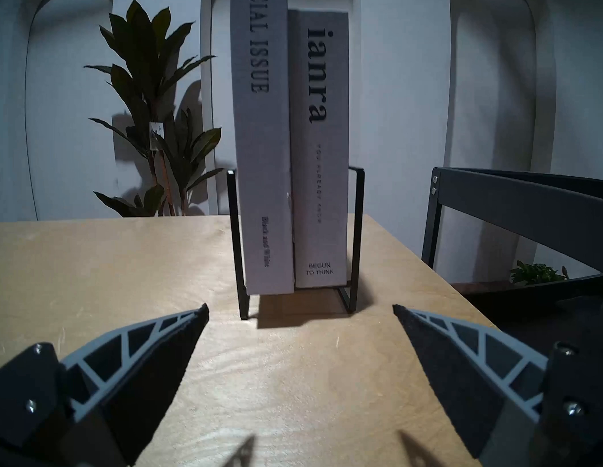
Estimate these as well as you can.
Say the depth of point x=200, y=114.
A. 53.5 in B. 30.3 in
A. 53.5 in

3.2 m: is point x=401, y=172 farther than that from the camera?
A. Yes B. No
B. No

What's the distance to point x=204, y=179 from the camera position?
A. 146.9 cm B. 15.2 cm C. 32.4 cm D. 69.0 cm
A. 146.9 cm

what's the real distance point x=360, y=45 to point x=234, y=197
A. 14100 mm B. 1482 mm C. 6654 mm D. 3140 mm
B. 1482 mm

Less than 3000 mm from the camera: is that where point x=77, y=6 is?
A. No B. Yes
B. Yes

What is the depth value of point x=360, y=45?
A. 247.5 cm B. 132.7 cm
B. 132.7 cm

